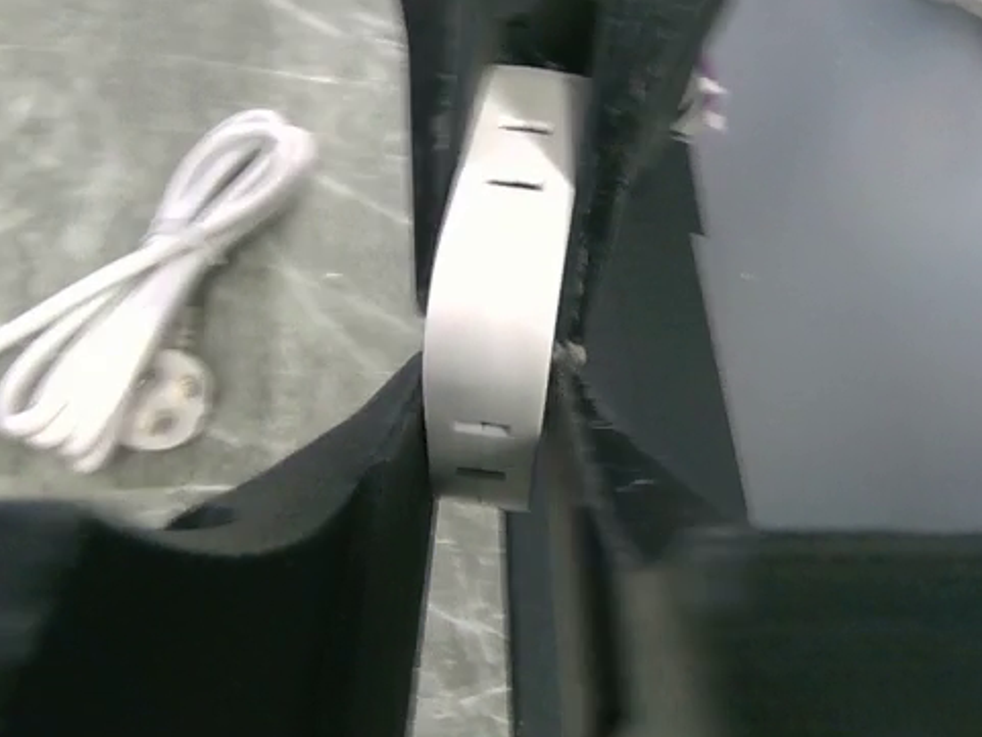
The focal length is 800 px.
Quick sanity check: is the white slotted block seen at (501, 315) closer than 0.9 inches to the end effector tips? No
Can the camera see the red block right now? No
